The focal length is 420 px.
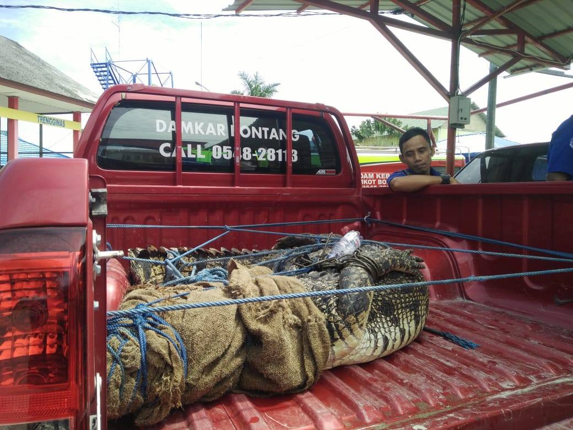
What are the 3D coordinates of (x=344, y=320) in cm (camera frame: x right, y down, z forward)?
(21, 39, 154)

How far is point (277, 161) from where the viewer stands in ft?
11.1

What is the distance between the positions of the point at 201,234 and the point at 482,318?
1.90 metres

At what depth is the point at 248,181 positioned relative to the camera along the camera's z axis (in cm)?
328

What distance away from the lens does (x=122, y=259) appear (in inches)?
108

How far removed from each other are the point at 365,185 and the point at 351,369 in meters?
9.78

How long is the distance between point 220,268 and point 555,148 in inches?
93.5

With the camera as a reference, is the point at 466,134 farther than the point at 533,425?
Yes

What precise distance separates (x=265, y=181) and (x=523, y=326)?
201 cm

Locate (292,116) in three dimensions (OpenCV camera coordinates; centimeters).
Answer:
(5, -80, 340)

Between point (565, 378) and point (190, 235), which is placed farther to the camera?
point (190, 235)

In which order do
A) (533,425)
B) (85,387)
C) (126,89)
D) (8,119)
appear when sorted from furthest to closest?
(8,119)
(126,89)
(533,425)
(85,387)

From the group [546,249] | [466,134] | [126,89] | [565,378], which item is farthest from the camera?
[466,134]

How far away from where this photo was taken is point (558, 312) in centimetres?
215

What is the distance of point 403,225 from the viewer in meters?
2.97

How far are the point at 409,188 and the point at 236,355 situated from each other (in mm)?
1977

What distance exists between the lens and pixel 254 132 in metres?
3.29

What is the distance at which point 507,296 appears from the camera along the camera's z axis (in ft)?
7.88

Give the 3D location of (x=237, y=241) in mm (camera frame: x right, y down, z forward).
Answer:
(-369, 200, 3137)

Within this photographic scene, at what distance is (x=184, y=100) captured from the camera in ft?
9.96

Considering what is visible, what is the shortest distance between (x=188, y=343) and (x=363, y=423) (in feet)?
1.83

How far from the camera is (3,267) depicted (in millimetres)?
729

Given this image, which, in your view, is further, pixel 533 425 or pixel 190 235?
pixel 190 235
